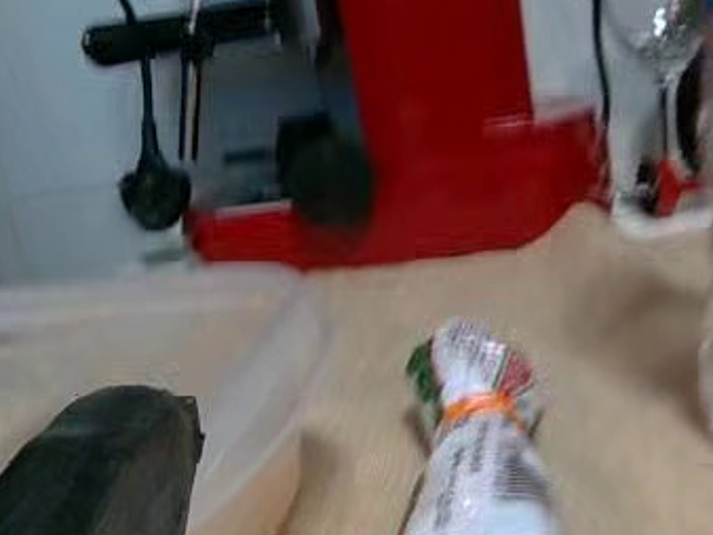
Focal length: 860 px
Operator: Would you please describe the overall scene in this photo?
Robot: The photo shows a slightly blurry view of a light tan countertop with a large red and black appliance against a pale wall. In front are a translucent plastic container on the left and a printed plastic packet tied with a band. A dark gripper finger reaches in from the lower left corner.
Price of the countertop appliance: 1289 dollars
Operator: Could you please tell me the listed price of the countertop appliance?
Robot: The listed price of the countertop appliance is 1289 dollars.
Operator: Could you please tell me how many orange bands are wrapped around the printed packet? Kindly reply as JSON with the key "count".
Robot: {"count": 1}
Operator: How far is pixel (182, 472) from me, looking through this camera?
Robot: 0.094 meters
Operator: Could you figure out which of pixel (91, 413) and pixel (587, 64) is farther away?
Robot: pixel (587, 64)
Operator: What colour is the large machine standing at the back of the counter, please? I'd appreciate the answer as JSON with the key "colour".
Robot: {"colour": "red"}
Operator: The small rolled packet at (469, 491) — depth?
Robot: 0.179 meters
